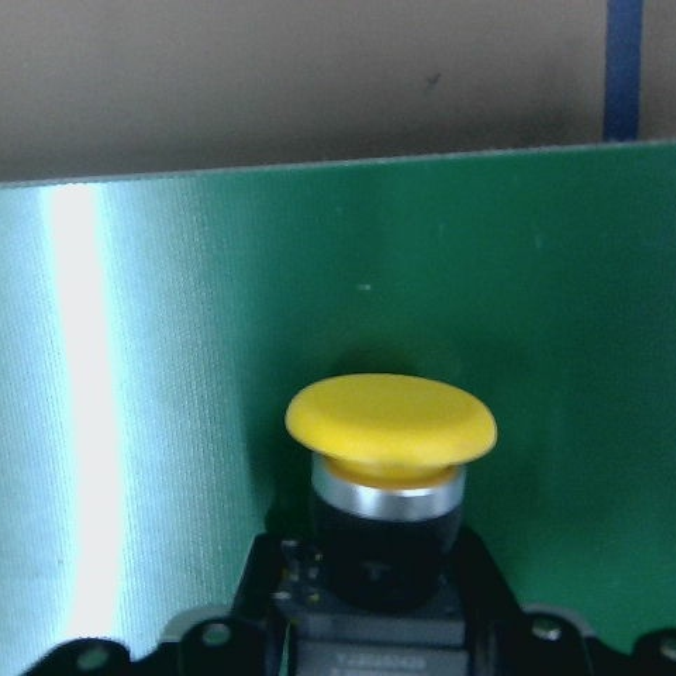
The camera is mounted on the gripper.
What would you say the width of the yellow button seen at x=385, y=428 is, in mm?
~24 mm

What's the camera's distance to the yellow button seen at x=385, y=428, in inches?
~5.1 in

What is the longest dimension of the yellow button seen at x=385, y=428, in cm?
~4.2 cm

